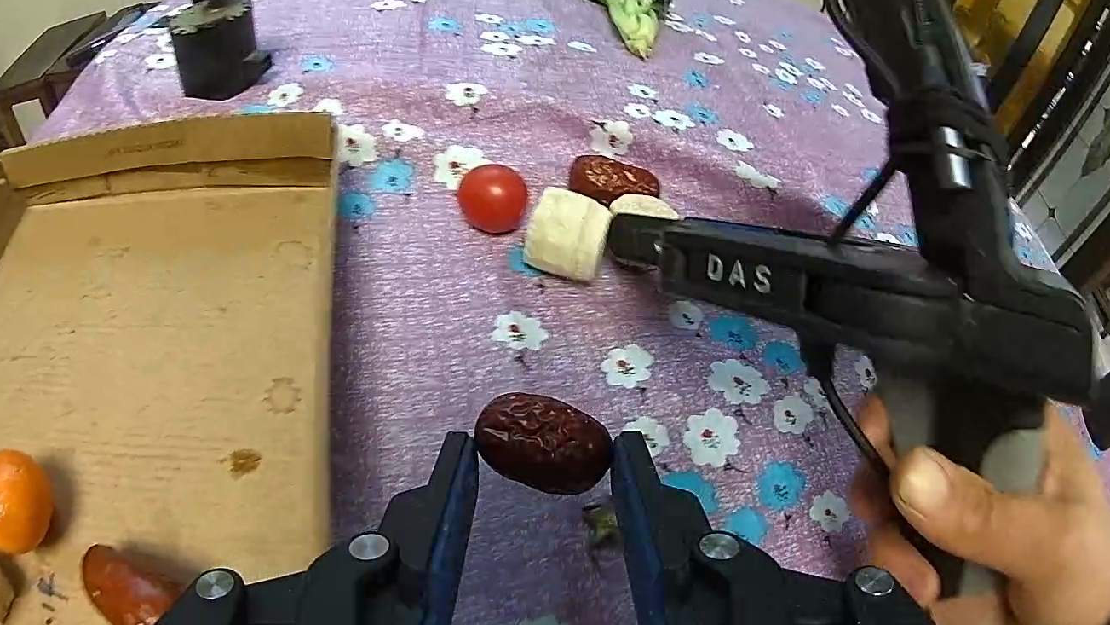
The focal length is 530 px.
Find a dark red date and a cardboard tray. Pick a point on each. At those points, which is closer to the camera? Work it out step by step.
Dark red date: at (543, 443), depth ≈ 11.6 cm
Cardboard tray: at (143, 298), depth ≈ 17.2 cm
Depths: 11.6 < 17.2
Closer to the camera: dark red date
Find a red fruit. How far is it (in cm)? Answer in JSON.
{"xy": [130, 593], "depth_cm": 9.2}
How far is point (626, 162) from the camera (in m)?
0.273
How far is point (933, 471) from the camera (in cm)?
10.1
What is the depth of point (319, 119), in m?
0.203
